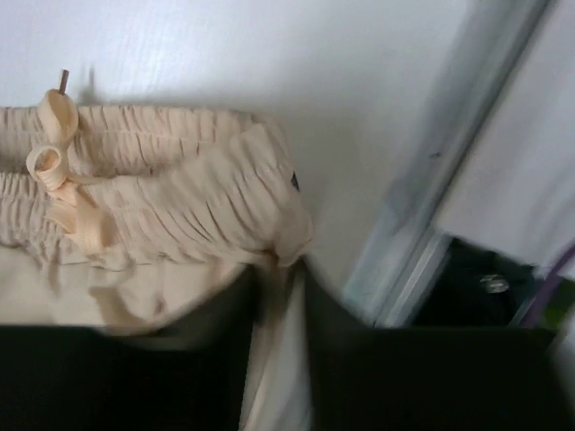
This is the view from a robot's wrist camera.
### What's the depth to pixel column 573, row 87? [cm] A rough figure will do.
21 cm

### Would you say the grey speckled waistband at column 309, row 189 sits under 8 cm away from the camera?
Not found

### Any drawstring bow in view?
Yes

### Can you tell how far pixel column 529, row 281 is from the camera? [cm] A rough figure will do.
26 cm

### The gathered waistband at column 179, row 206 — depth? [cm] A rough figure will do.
16 cm

